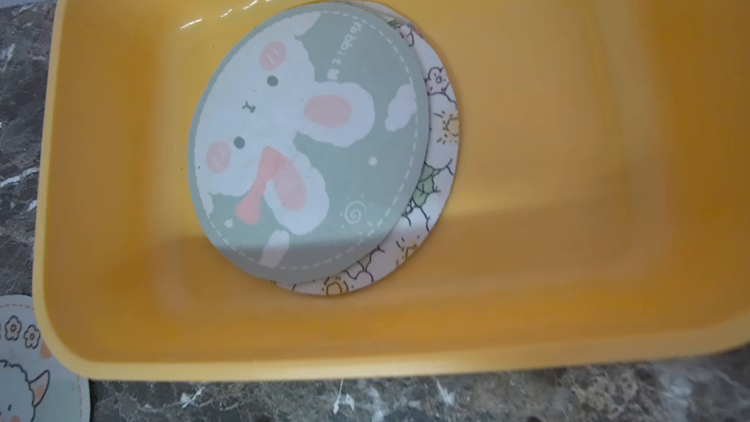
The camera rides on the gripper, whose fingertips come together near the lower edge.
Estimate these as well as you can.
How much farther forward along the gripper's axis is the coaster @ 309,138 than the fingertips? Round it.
About 15 cm
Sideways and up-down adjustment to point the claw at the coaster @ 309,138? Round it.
Left by 6 cm / up by 2 cm
